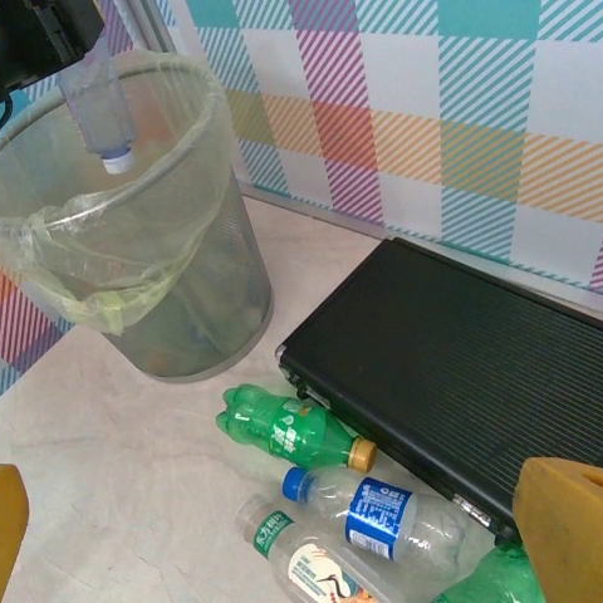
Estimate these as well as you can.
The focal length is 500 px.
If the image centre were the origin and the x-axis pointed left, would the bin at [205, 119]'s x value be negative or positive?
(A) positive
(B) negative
(A)
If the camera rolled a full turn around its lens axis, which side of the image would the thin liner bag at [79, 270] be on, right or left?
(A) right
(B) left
(B)
